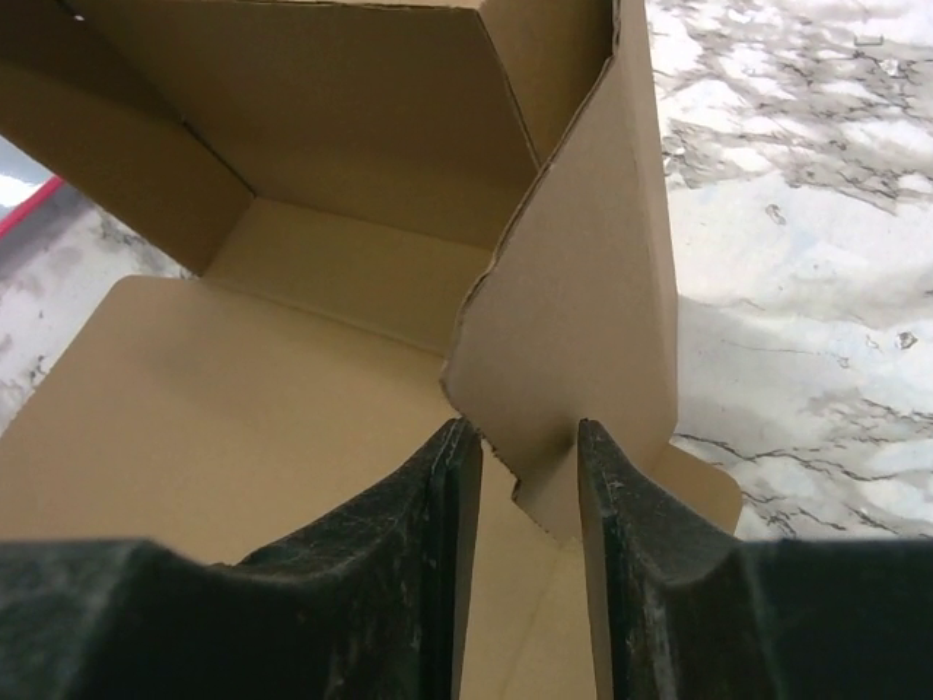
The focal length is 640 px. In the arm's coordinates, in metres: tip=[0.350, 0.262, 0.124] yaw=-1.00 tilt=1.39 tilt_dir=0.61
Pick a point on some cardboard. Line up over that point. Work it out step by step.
Cardboard: at (384, 159)
Where the gripper would land: (526, 434)
Error right in the picture ≈ -0.070 m
Error up in the picture ≈ 0.139 m
Picture right, in the arm's axes = (cos(yaw), sin(yaw)) = (cos(-1.00), sin(-1.00)) = (0.540, -0.841)
Picture up, in the arm's axes = (-sin(yaw), cos(yaw)) = (0.841, 0.540)
Move = error right × picture right + error up × picture up = -0.070 × (0.540, -0.841) + 0.139 × (0.841, 0.540) = (0.079, 0.134) m
Goal = tip + move = (0.350, 0.262) + (0.079, 0.134) = (0.429, 0.396) m
Length of the move = √(0.079² + 0.134²) = 0.156 m
Lined up to begin with (within 0.02 m)? 0.156 ≥ 0.02, so no
